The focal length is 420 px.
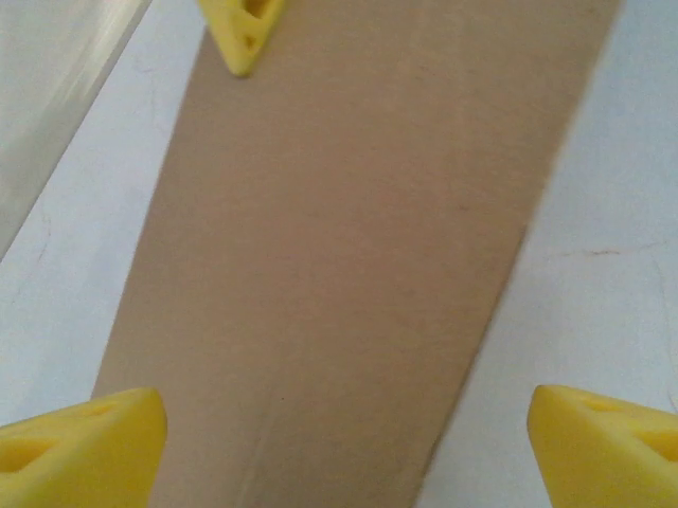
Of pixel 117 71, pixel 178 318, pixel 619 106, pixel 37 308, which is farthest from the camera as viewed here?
pixel 117 71

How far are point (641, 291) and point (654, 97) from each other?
13.2 centimetres

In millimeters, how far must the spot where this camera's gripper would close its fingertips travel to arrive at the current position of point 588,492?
48

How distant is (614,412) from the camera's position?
0.076m

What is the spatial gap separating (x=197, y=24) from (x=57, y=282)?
351 mm

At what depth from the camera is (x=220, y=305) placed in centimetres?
16.5

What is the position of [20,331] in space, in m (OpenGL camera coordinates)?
(-0.317, -0.078, -0.409)

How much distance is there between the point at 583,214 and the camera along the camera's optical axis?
9.87 inches

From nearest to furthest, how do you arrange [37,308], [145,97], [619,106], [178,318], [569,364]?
[178,318] < [569,364] < [619,106] < [37,308] < [145,97]

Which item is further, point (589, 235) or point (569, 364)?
point (589, 235)

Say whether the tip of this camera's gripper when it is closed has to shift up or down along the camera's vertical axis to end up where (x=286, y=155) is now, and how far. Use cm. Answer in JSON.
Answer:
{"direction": "up", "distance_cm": 7.3}

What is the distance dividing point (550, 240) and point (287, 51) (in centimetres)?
18.7

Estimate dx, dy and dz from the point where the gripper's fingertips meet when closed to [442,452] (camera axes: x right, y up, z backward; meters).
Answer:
(0.055, -0.074, -0.134)

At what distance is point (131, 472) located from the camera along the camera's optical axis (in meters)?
0.081

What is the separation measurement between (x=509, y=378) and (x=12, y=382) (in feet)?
1.411

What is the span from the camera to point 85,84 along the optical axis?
0.562 meters

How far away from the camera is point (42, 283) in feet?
1.399

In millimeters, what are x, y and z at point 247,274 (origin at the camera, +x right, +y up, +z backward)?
(-35, -8, -159)

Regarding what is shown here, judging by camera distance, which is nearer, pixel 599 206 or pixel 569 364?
pixel 569 364

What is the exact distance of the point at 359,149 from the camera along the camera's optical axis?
0.477 feet

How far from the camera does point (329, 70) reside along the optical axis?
0.511 ft

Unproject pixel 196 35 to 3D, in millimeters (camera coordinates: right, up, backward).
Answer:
(-177, 270, -511)

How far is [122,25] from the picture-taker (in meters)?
0.598

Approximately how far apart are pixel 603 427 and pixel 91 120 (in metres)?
0.615

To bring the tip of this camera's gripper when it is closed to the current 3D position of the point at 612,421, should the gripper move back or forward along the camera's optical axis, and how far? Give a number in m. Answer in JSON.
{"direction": "back", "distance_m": 0.022}

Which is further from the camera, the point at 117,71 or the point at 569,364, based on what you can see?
the point at 117,71
